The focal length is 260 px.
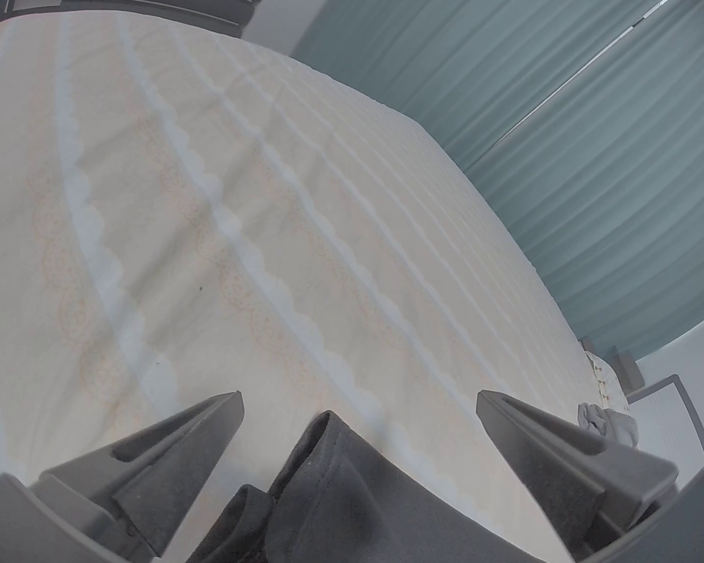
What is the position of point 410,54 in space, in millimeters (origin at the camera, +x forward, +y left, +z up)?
(1191, -345, 1367)

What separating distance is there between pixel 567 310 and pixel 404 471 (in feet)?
5.69

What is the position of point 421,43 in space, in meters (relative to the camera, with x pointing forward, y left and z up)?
(1.129, -0.400, 1.409)

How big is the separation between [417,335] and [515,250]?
0.89m

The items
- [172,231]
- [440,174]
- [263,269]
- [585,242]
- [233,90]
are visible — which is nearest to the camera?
[172,231]

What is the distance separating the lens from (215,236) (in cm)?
13.7

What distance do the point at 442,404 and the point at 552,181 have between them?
1.51 metres

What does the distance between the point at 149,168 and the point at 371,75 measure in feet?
5.88

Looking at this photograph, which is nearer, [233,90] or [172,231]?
[172,231]

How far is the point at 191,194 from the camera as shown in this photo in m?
0.14

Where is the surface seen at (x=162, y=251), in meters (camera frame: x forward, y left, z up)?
(0.112, 0.096, 0.014)

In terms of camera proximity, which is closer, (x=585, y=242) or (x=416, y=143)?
(x=416, y=143)

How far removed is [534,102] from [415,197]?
1.33 m

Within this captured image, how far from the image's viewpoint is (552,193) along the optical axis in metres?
1.12

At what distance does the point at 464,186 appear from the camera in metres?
0.87

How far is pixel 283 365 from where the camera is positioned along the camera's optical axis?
12.6 cm

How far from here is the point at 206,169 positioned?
0.15 metres

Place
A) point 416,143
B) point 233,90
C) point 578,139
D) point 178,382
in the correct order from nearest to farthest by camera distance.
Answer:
point 178,382, point 233,90, point 416,143, point 578,139

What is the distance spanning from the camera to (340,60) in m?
1.41

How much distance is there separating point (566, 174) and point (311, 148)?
4.868ft

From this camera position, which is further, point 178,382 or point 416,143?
point 416,143

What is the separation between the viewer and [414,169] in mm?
491

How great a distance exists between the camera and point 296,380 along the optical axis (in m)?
0.13
